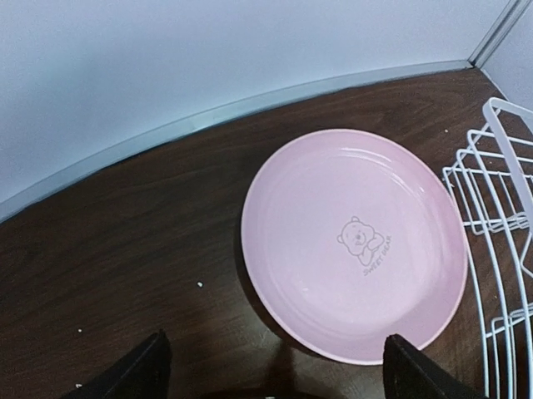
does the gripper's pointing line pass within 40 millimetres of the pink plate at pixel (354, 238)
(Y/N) N
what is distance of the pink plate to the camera Approx. 229 millimetres
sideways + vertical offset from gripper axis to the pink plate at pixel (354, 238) 66 millimetres right, 31 millimetres down
